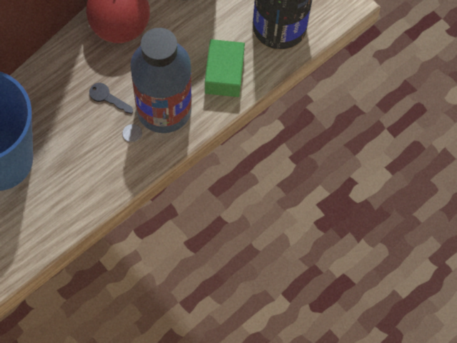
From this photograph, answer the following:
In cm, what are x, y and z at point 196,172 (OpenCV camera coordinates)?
(-6.0, 0.2, 182.2)

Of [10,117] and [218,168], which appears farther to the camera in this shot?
[218,168]

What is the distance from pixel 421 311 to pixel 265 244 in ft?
0.978

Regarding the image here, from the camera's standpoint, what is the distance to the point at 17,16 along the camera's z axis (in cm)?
87.5

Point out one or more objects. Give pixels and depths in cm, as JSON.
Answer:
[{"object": "block", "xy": [224, 68], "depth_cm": 91.4}, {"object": "coin", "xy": [132, 133], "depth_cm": 91.0}]

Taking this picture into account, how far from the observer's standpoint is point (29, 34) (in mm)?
913

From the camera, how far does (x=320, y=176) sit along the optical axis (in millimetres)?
1824

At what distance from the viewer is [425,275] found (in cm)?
175.5

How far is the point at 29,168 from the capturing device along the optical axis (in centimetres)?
88.9

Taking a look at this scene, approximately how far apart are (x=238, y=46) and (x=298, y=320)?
34.85 inches

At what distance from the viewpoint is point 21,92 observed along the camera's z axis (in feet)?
2.706

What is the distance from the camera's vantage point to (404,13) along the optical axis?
196.7cm

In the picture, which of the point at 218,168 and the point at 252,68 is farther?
the point at 218,168

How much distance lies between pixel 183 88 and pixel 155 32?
0.058 metres

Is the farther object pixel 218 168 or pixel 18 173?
pixel 218 168

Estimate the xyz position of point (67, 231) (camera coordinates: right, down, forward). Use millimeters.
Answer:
(-143, 53, 874)

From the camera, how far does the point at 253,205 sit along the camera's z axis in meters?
1.799

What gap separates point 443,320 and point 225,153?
49.5 centimetres
